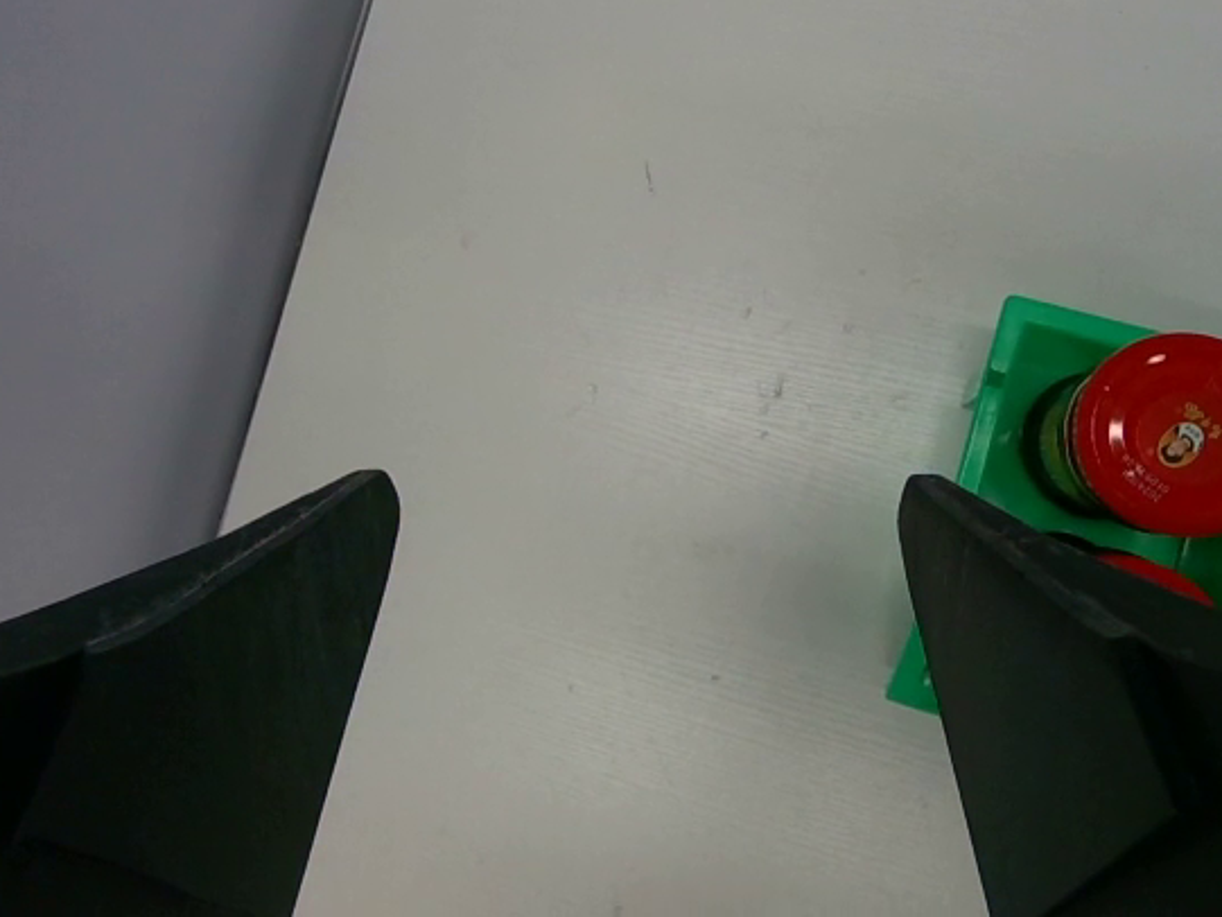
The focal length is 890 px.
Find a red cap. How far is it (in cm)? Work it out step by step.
Pixel: (1182, 425)
Edge pixels: (1183, 335), (1183, 536)
Size in the image = 536 - 335 = 201 px
True size ≈ 6.4 cm
Distance from the camera = focal length * true size / size in the image = 890 * 6.4 / 201 = 28.3 cm
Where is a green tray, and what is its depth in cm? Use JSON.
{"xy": [1046, 342], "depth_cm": 35.2}
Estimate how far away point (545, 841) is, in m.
0.447
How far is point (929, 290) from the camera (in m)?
0.436
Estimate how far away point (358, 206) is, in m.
0.506
